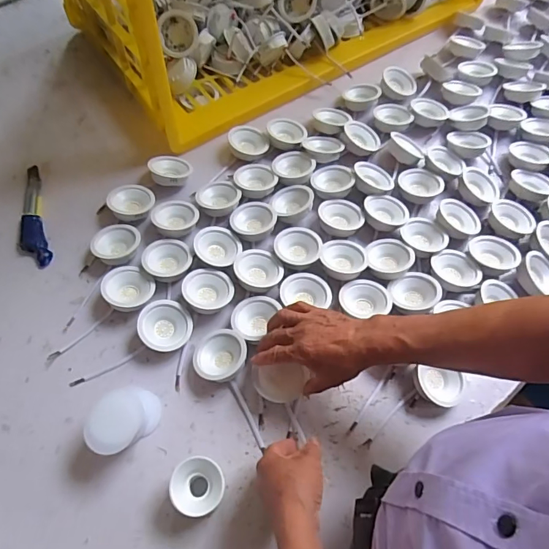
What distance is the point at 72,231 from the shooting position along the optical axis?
687 millimetres

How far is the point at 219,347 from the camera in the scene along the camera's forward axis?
1.940 ft

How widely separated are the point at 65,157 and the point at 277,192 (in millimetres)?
381

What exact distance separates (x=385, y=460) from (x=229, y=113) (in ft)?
2.055

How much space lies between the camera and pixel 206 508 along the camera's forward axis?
47.7 cm

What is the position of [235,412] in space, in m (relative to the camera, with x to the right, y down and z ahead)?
(-0.052, 0.180, 0.570)

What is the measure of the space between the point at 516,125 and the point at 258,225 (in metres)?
0.539

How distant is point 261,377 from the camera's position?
0.567 m

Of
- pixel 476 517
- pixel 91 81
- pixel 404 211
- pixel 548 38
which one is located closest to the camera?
pixel 476 517

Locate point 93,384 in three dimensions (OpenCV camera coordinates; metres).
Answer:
(-0.241, 0.146, 0.573)

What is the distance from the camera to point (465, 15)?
0.990m

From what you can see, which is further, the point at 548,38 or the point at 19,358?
the point at 548,38

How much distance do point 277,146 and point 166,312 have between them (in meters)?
0.365

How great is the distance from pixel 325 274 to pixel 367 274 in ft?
0.214

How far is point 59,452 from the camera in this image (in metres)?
0.536

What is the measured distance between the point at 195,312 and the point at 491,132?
0.637 metres

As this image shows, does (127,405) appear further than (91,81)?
No

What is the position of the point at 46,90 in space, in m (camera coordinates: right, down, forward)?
(-0.447, -0.360, 0.835)

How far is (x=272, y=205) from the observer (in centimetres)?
71.5

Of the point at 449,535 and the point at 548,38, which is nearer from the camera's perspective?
the point at 449,535

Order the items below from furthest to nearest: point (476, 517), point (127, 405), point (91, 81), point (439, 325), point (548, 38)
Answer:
point (548, 38) > point (91, 81) > point (127, 405) > point (439, 325) > point (476, 517)

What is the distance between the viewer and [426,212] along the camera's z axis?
2.449 ft

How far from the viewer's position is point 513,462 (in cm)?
29.5
